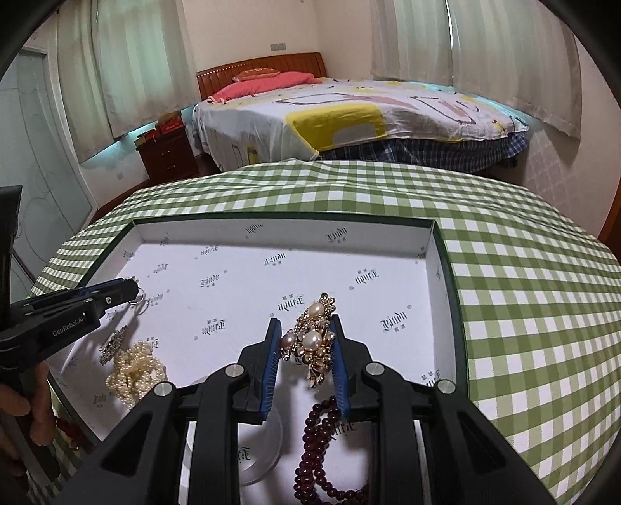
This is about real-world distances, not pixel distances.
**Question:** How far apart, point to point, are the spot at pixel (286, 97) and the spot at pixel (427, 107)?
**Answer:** 47.2 centimetres

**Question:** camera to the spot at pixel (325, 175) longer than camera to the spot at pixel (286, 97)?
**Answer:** no

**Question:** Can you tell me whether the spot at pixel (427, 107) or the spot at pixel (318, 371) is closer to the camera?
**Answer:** the spot at pixel (318, 371)

